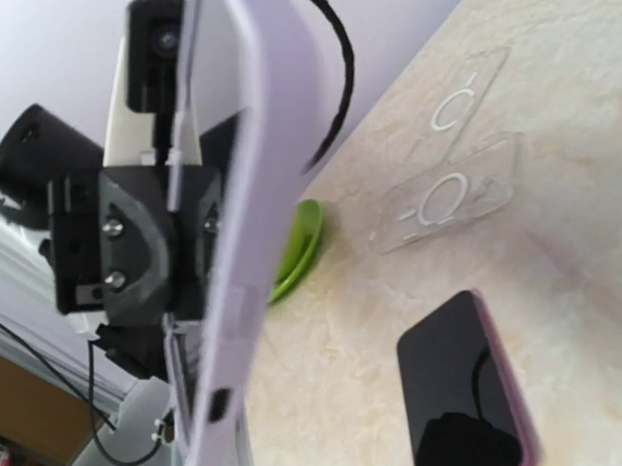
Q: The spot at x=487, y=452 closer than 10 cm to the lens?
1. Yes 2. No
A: 2
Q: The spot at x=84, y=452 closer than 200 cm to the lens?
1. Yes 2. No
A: 1
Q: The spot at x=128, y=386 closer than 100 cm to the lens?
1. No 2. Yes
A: 2
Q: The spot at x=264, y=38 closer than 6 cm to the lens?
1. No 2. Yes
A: 1
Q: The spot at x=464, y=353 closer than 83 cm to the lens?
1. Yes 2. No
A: 1
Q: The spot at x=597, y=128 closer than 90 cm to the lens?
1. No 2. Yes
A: 2
